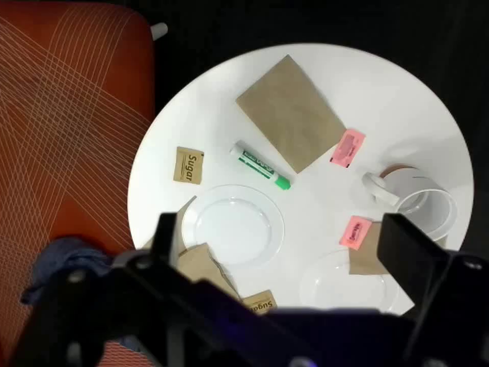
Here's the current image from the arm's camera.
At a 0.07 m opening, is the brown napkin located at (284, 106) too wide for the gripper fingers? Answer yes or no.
yes
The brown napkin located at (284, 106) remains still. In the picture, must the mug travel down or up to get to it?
up
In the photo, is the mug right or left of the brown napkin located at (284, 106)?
right
